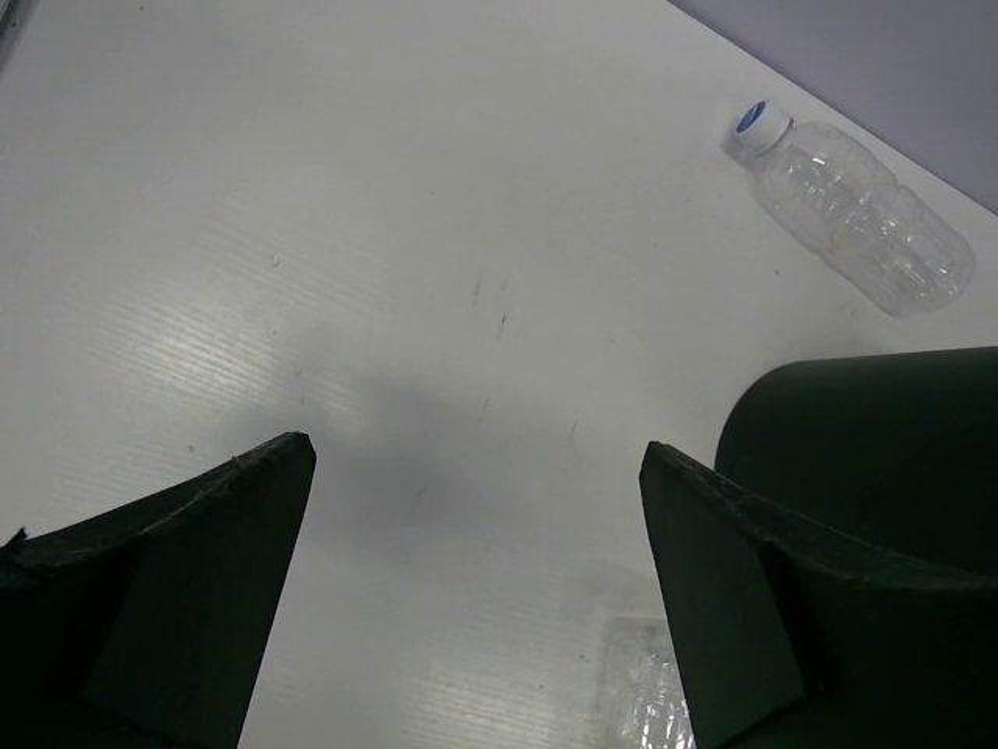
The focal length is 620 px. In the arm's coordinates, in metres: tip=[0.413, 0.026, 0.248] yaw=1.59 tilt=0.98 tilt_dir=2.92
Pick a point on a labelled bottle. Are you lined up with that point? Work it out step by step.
Labelled bottle: at (822, 186)
Spot straight below the gripper: (363, 426)
Error right in the image ≈ 0.314 m
Error up in the image ≈ 0.172 m
Image right, in the arm's axes = (cos(yaw), sin(yaw)) = (cos(1.59), sin(1.59)) = (-0.019, 1.000)
Image up, in the arm's axes = (-sin(yaw), cos(yaw)) = (-1.000, -0.019)
Move = error right × image right + error up × image up = 0.314 × (-0.019, 1.000) + 0.172 × (-1.000, -0.019) = (-0.178, 0.311) m
Target = tip + move = (0.413, 0.026) + (-0.178, 0.311) = (0.235, 0.337) m
Length of the move = √((-0.178)² + 0.311²) = 0.358 m
Lined up (within 0.02 m)? 0.358 ≥ 0.02, so no
